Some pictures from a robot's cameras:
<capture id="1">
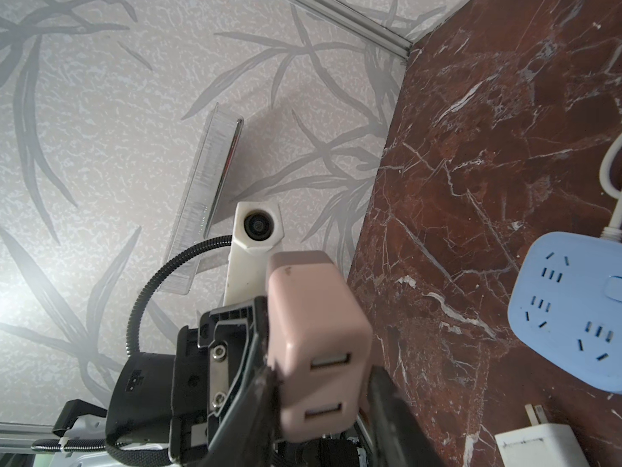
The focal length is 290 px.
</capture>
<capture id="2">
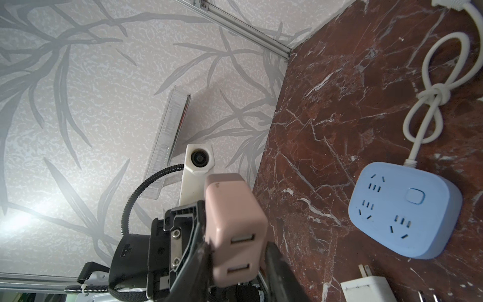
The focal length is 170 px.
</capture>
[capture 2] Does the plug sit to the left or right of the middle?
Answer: right
